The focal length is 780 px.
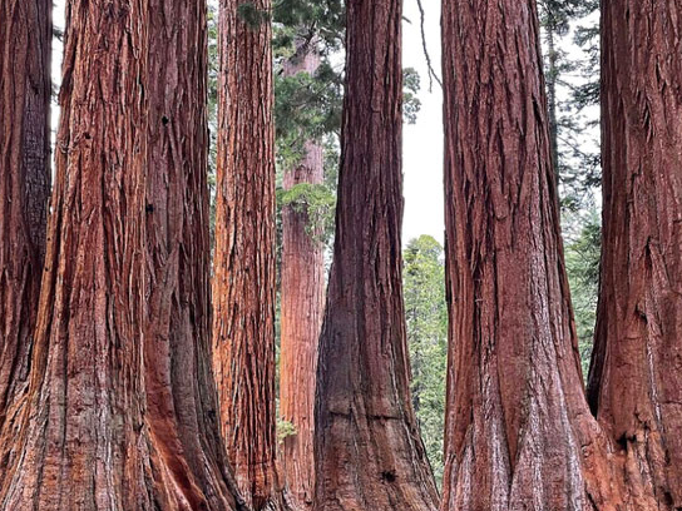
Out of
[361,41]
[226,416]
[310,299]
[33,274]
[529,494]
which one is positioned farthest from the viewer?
[310,299]

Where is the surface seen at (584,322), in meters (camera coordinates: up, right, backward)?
(-2.16, 7.86, -24.93)

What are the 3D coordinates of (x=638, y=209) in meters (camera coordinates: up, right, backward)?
(0.27, 1.77, -4.60)

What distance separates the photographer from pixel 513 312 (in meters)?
4.62

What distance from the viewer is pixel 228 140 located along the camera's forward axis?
10.6 m

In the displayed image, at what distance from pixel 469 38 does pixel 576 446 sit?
2683 millimetres

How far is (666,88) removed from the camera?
4.63m

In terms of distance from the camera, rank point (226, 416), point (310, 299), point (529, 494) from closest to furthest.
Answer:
point (529, 494)
point (226, 416)
point (310, 299)

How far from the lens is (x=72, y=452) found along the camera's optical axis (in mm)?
5369

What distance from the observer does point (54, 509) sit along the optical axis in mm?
5193

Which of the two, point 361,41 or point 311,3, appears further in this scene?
point 311,3

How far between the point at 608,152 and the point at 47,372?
13.5 feet

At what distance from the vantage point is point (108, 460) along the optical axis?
5.45 m

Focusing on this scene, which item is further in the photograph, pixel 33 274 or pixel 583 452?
pixel 33 274

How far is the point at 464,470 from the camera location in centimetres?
454

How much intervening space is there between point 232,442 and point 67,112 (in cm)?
503

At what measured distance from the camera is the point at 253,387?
9905 mm

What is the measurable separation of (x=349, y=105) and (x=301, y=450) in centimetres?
877

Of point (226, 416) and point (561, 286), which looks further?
point (226, 416)

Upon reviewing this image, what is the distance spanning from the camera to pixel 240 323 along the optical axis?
396 inches

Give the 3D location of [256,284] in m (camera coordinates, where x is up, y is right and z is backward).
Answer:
(-0.39, -1.11, -10.34)

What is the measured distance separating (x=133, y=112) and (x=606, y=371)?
397cm

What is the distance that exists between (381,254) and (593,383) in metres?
3.19
